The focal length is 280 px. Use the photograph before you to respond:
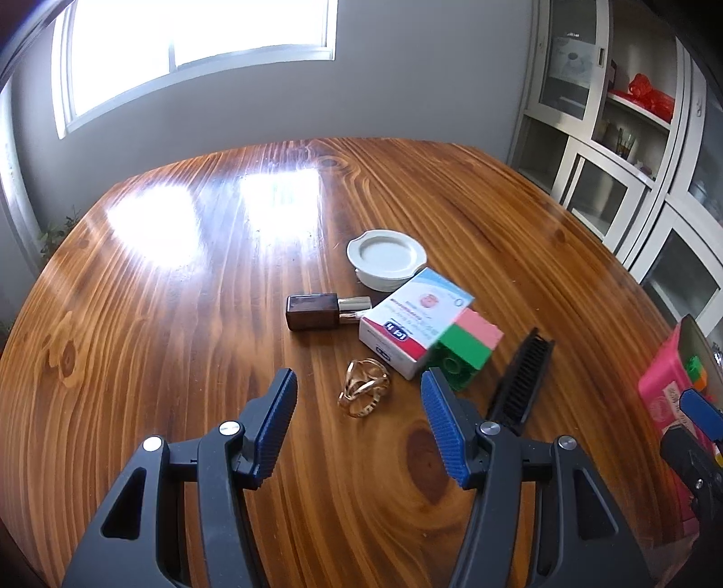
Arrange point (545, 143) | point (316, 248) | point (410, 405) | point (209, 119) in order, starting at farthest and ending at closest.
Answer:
point (545, 143), point (209, 119), point (316, 248), point (410, 405)

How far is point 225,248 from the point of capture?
25.9cm

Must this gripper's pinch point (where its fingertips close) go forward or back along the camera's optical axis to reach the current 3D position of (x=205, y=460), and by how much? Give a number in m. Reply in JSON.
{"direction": "back", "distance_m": 0.072}

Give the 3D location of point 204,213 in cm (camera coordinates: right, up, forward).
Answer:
(-19.9, 11.6, 31.1)

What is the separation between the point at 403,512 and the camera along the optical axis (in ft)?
0.380

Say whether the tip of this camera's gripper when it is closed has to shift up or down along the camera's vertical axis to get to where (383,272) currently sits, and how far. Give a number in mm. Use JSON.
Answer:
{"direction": "up", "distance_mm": 57}

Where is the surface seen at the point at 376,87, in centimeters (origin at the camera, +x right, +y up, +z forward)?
(8.1, 87.7, 88.3)

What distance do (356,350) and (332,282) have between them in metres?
0.068

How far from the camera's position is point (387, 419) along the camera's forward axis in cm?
15.5

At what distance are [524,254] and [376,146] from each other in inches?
15.74

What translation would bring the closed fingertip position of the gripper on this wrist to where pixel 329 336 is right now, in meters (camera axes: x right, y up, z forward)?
(-0.019, 0.011, 0.064)

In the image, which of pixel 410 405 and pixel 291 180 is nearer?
pixel 410 405

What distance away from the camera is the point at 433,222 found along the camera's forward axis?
311 millimetres

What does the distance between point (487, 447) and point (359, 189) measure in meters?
0.353

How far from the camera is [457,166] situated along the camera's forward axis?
0.476 m

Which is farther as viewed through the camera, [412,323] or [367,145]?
[367,145]

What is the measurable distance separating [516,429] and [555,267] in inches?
9.14

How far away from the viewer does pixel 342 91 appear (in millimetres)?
877

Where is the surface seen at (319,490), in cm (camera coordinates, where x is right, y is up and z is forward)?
(-2.0, -10.1, 12.3)

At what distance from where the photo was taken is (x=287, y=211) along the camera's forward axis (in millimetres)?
311

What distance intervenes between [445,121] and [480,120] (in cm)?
19.8

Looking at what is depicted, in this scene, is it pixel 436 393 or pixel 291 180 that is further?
pixel 291 180

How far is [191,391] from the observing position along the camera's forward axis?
0.510 feet

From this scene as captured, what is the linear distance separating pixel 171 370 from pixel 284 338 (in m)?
0.090

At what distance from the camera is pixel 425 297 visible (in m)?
0.187

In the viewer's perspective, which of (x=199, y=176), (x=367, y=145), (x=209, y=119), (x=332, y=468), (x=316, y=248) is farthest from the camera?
(x=209, y=119)

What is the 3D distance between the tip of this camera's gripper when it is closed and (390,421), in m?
0.047
